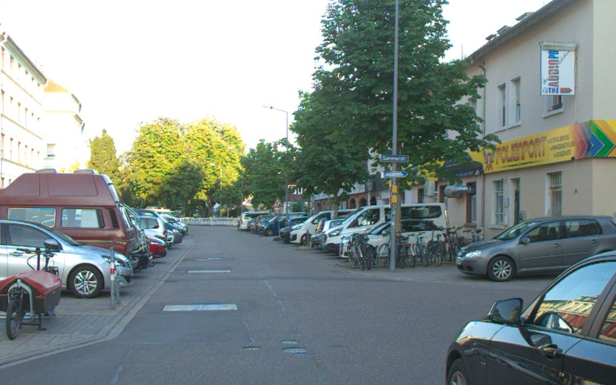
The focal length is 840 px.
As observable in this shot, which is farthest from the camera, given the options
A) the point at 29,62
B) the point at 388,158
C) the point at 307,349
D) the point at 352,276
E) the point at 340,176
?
the point at 29,62

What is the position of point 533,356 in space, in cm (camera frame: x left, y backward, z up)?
(-121, -458, -84)

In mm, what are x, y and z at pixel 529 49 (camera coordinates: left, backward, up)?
(-7729, -30266, 4802)

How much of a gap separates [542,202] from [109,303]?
59.6 ft

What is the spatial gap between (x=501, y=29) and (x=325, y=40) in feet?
36.7

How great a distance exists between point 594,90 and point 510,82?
7150mm

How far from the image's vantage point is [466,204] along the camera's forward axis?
1475 inches

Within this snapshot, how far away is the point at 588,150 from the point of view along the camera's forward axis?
25.1 meters

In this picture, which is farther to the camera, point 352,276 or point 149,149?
point 149,149

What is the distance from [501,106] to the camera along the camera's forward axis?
3359cm

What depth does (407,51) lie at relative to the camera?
26.5 metres

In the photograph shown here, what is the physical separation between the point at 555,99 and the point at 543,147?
1554 millimetres

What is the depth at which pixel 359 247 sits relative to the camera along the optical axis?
1011 inches

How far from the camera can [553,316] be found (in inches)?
189

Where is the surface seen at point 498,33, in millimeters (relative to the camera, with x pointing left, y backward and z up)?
(-7346, -33338, 5857)

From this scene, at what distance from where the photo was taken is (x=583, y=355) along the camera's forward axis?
4.02 metres

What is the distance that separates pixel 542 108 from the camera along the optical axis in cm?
2898

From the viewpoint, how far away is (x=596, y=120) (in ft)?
81.5

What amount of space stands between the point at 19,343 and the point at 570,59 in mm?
20361

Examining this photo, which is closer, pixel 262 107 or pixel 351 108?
pixel 351 108

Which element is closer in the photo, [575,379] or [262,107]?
[575,379]

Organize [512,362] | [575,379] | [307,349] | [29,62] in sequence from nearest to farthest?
1. [575,379]
2. [512,362]
3. [307,349]
4. [29,62]

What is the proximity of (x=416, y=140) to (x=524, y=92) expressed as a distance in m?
4.52
